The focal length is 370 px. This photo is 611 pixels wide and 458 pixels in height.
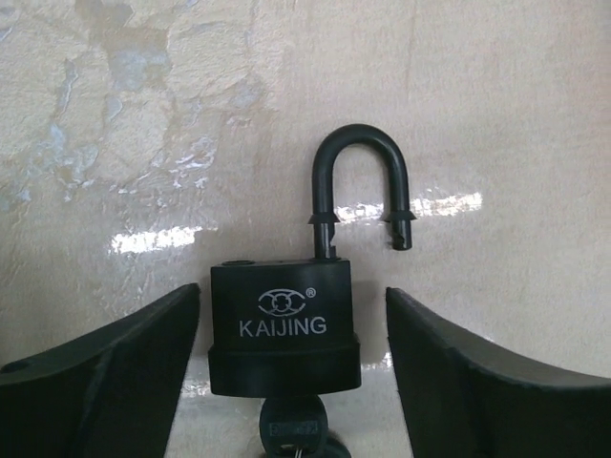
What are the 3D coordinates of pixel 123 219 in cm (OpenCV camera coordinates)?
(-7.7, -0.5, 15.2)

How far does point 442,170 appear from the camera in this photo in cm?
15.8

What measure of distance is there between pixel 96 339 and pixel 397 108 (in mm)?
135

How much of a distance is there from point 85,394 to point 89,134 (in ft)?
0.377

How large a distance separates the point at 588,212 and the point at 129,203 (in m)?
0.198

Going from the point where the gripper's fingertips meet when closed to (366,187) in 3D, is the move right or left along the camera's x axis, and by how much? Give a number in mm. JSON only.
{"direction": "right", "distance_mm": 31}

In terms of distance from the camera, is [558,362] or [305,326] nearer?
[305,326]

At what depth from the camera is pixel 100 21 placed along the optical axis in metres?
0.147

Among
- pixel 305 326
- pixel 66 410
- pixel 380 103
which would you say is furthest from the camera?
pixel 380 103

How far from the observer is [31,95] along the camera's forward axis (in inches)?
5.79

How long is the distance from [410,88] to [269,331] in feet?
0.373

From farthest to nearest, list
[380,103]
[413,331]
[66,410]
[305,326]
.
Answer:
[380,103], [305,326], [413,331], [66,410]

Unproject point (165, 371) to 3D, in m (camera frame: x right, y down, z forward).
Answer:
(-0.044, 0.042, 0.112)

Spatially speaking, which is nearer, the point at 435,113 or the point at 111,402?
the point at 111,402

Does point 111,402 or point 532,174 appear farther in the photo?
point 532,174

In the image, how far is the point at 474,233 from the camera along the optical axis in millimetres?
161

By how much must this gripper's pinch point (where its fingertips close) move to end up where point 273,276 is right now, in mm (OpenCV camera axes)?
(-5, -9, -16)

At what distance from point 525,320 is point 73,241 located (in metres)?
0.197

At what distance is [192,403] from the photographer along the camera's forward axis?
15.8 centimetres

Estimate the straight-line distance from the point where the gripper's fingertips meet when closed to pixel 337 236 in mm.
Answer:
31

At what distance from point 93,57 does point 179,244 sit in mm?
82

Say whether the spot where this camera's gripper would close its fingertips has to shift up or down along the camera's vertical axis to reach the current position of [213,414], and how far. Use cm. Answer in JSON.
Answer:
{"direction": "down", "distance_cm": 5.4}

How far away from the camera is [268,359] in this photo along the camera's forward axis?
130mm

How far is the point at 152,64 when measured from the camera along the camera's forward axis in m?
0.149

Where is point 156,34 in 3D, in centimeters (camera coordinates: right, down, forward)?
(-6.3, -7.9, 14.8)

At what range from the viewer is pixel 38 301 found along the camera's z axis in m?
0.152

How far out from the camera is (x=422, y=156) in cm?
15.7
